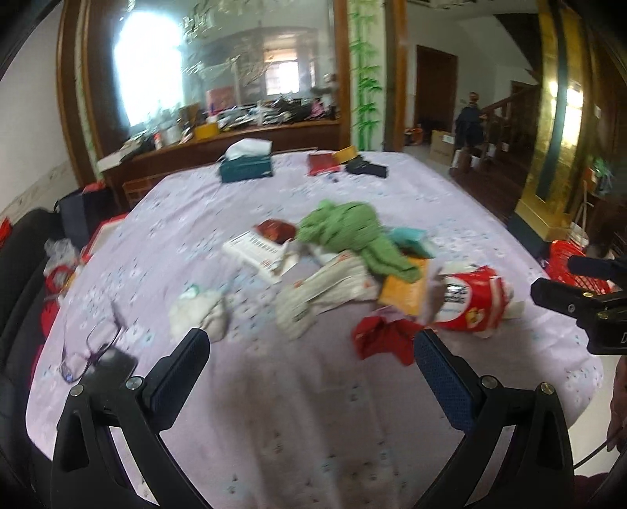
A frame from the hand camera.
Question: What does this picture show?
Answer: A cloth-covered table in a home holds an assortment of cloths, packets and other small items, with dark gripper jaws reaching in from the near edge.

Question: Is the whitish wad at pixel (x=200, y=313) nearer to the point the photo was taken from than the white bag at pixel (x=325, y=294)? Reply YES or NO.
Answer: YES.

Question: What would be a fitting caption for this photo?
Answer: Gripper jaws poised over a cluttered table in a living space.

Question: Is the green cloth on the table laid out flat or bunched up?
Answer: The green cloth is bunched up in a heap.

